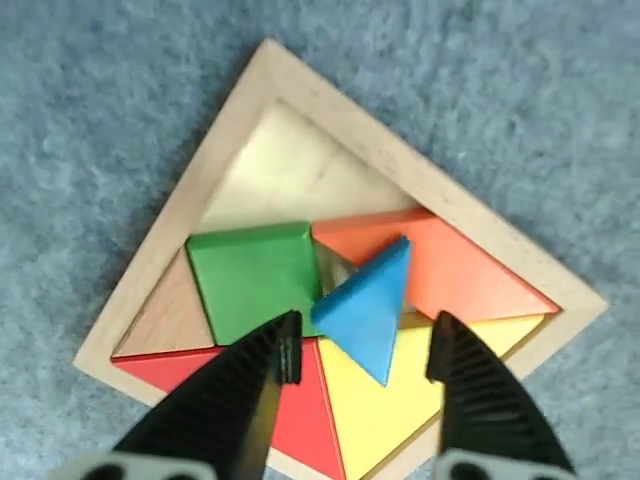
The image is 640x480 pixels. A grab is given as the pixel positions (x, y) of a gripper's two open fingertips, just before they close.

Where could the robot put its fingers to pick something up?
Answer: [[307, 248], [421, 379]]

